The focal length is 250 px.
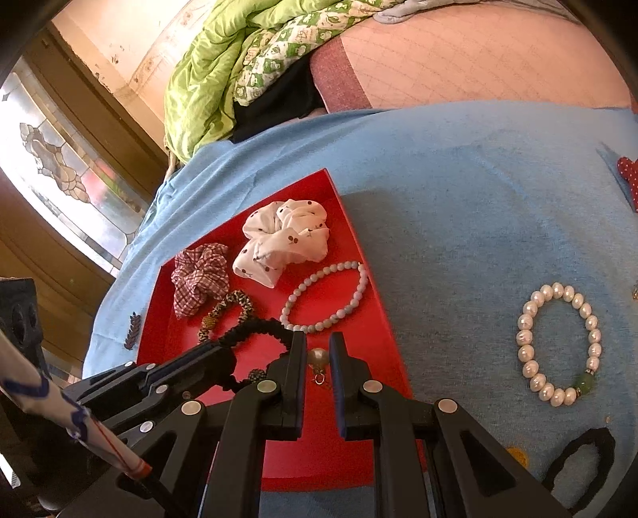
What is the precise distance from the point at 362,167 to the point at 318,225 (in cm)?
11.1

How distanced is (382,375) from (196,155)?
2.058ft

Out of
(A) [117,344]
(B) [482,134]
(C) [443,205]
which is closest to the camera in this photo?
(C) [443,205]

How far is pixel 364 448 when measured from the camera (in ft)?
0.35

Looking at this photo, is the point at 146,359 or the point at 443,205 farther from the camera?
the point at 146,359

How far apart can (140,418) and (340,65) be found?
20.83 inches

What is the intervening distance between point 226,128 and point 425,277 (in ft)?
1.95

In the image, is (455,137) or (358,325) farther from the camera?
(455,137)

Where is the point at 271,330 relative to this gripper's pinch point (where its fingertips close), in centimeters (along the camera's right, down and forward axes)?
(-2.7, -0.3, 1.5)

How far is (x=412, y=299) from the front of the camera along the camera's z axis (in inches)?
5.81

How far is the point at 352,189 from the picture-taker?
24.1 cm

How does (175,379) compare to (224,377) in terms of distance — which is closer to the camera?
(175,379)

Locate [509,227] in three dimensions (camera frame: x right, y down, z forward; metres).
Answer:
(0.141, -0.034, 0.133)

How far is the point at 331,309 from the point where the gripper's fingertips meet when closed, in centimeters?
4.3

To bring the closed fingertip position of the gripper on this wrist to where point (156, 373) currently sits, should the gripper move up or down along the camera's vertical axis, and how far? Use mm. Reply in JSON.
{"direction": "down", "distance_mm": 20}

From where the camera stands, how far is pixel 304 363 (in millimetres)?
94

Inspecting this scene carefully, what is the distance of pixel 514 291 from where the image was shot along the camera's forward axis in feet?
0.37

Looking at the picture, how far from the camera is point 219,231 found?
251 millimetres

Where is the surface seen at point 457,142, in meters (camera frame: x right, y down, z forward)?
(0.158, -0.147, 0.207)

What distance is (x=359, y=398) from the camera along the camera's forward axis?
0.07 meters

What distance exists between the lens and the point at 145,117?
0.76m

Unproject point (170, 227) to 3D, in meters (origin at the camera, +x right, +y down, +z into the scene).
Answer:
(-0.282, -0.093, 0.414)

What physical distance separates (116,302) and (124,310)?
6.6 centimetres

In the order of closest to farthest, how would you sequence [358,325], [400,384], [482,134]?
[400,384] < [358,325] < [482,134]

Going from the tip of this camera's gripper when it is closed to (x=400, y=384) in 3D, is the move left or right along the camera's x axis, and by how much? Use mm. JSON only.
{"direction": "right", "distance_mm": 46}

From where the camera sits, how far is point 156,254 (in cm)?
37.1

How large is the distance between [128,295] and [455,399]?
50.3 cm
